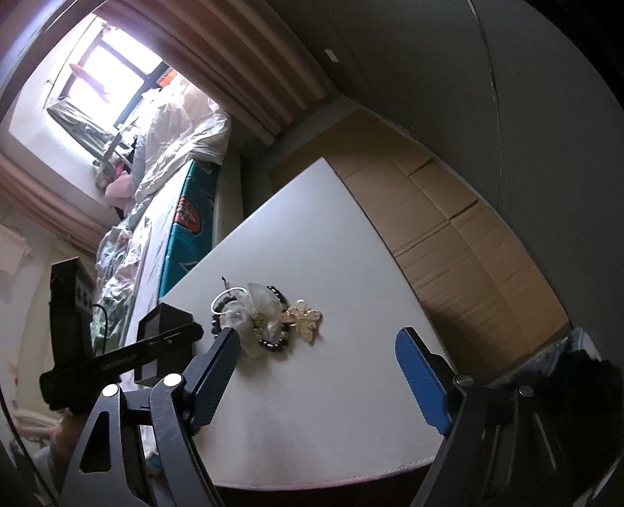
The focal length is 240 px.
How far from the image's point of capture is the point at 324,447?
0.517 ft

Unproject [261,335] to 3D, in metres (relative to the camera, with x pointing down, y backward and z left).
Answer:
(0.070, -0.244, 0.056)

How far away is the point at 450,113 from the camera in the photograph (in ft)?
1.51

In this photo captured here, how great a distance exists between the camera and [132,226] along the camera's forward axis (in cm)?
110.1

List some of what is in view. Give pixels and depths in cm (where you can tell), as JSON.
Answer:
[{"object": "bed", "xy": [156, 218], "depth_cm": 78.9}, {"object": "window", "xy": [105, 66]}, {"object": "tan floor", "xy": [448, 234], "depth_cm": 60.8}, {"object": "white table", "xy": [312, 234], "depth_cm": 26.4}]

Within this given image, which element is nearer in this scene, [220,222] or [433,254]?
[433,254]

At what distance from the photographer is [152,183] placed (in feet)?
3.49

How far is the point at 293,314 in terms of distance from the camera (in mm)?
232

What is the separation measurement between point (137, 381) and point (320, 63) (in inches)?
69.38

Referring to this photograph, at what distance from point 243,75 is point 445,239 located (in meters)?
1.41

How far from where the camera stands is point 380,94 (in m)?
0.80

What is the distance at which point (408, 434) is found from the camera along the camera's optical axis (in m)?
0.13

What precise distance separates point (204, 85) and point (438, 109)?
1.21 m

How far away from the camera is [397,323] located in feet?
0.56

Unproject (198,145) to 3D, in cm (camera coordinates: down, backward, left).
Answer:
(-60.5, -96.7, 56.7)

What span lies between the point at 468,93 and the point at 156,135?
1.72 metres

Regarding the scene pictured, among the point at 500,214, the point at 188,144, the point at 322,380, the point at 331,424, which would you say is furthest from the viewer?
the point at 188,144

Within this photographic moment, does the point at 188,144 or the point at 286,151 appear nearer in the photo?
the point at 188,144
